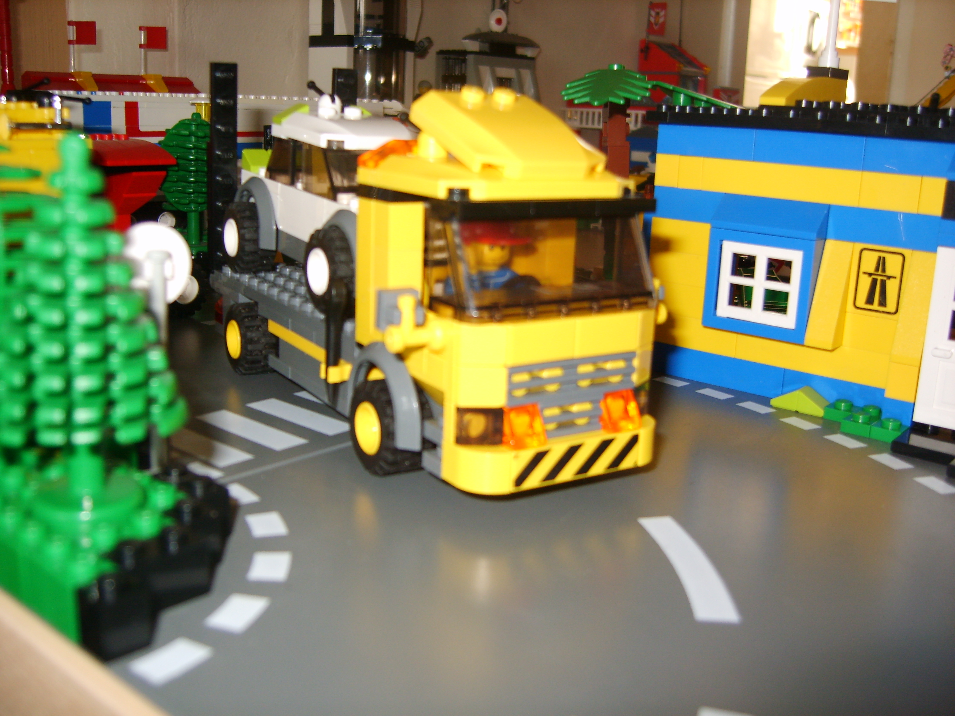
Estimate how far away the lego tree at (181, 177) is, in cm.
40.3
